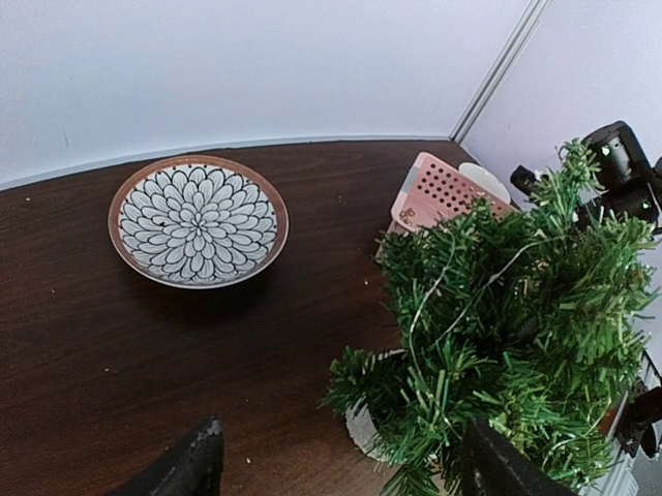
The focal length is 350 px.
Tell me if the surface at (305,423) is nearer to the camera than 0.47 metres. Yes
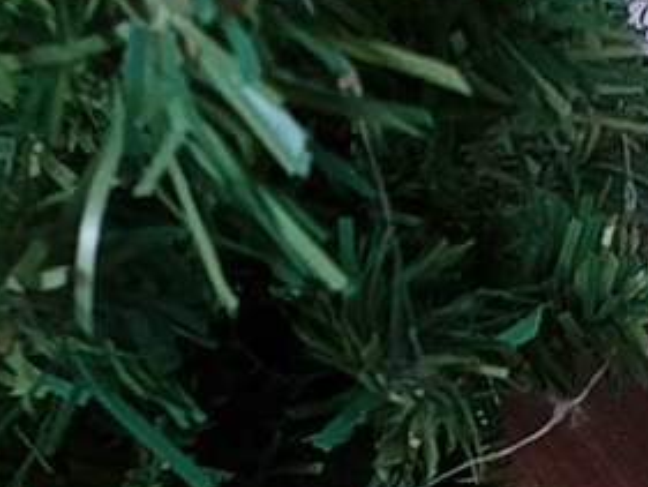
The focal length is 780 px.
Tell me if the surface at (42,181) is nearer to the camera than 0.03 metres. No
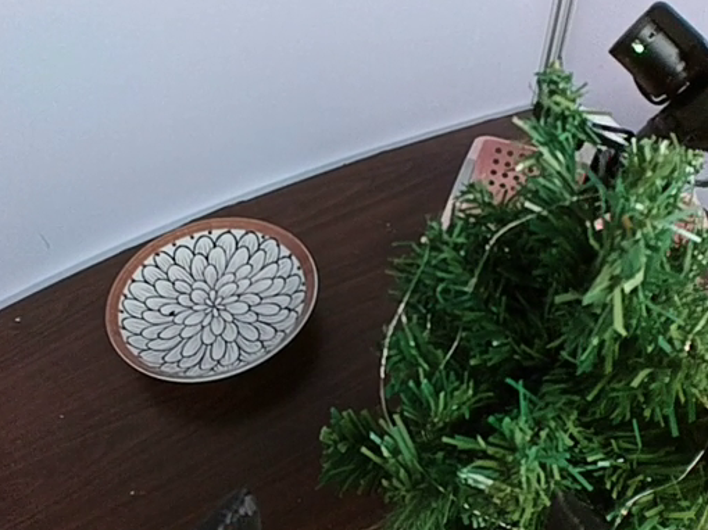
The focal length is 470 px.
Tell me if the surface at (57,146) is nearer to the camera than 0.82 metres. Yes
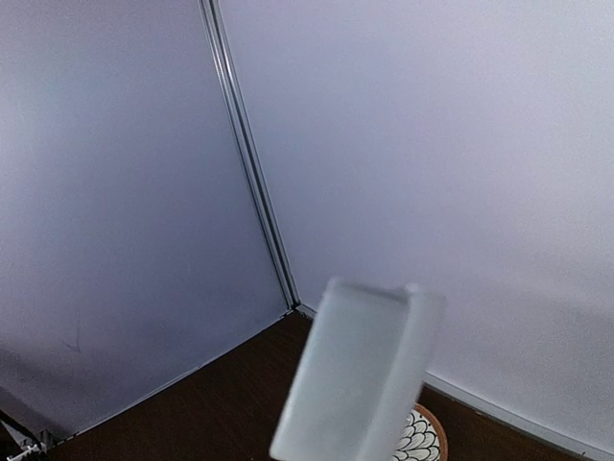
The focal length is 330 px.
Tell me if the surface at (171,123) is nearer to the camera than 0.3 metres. No
